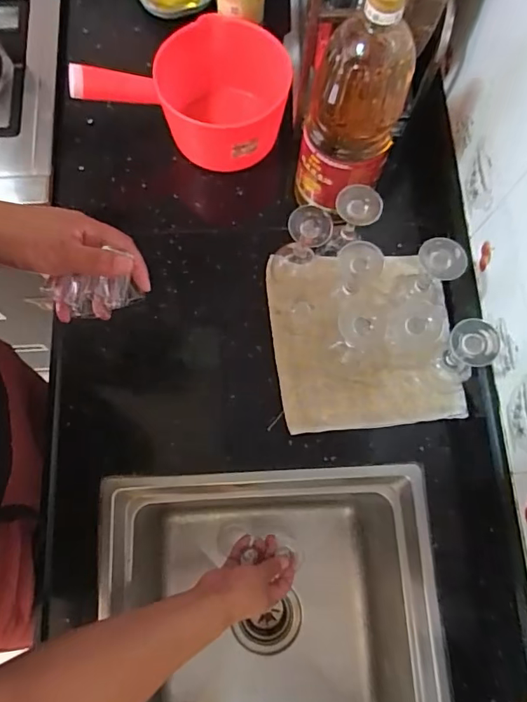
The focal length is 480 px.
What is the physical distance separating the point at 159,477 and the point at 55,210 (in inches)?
12.81

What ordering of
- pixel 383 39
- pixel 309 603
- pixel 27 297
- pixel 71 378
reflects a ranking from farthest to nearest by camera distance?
pixel 27 297 > pixel 309 603 > pixel 71 378 > pixel 383 39

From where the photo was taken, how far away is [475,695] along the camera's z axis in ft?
1.74

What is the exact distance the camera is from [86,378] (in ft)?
2.01

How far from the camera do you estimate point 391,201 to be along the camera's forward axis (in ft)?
2.42

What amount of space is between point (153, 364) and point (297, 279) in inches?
8.86

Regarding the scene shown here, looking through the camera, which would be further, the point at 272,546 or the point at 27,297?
the point at 27,297

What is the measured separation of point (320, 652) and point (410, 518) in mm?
295

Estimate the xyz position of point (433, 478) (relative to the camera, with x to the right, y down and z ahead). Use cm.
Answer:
(21.5, 16.2, 60.0)

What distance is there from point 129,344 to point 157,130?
33.2 centimetres

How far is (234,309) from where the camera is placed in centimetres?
65.3

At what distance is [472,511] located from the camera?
570 millimetres

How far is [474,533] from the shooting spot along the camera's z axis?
0.56 meters

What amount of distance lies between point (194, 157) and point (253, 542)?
54.6 cm

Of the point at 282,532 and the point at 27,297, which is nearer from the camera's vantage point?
the point at 282,532

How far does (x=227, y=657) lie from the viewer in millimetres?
708

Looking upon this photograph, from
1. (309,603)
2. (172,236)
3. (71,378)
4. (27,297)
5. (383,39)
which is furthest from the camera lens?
(27,297)

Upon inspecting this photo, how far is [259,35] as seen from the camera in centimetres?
67.4

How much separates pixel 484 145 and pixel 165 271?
0.43m

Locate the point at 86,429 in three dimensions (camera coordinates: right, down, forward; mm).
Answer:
(-223, 100, 592)

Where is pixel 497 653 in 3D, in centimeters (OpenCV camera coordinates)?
(26.8, 34.7, 53.1)

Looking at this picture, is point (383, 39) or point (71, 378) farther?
point (71, 378)

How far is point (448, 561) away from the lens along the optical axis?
22.88 inches
